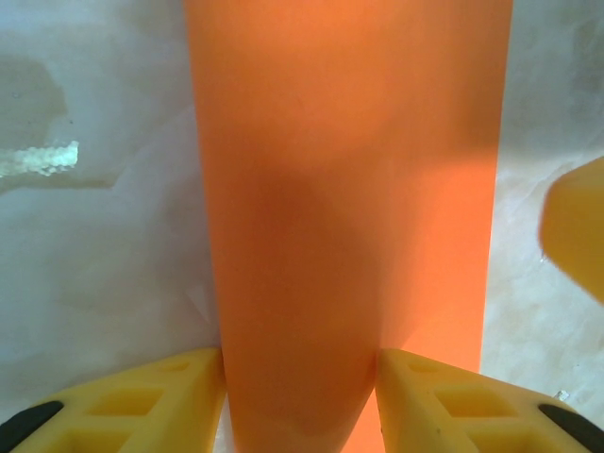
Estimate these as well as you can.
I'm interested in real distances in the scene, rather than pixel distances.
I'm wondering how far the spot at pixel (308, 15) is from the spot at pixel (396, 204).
The distance is about 0.048 metres.
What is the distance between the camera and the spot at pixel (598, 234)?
It's 0.062 metres away.
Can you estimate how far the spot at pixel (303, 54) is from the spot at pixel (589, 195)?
Roughly 0.058 metres in a straight line.
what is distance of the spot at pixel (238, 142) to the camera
Roughly 0.075 metres from the viewpoint.
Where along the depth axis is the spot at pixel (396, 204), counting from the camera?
Maybe 0.094 metres.
